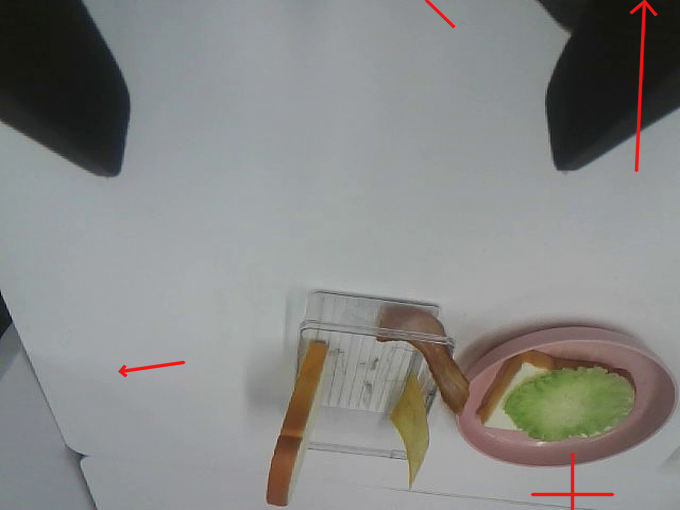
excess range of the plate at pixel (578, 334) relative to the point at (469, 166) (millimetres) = 77
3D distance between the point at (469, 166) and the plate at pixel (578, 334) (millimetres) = 190
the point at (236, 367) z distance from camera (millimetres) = 554
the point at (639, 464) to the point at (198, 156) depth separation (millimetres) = 239
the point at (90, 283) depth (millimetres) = 485
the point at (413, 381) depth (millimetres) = 533
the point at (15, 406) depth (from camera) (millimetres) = 548
